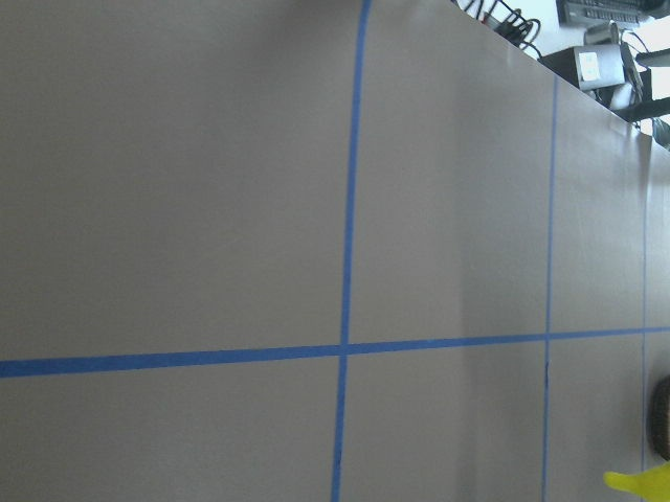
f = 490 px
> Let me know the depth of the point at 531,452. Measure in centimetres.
66.6
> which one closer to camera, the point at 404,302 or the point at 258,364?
point at 258,364
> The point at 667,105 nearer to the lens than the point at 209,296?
No
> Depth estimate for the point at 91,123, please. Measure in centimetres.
31.6
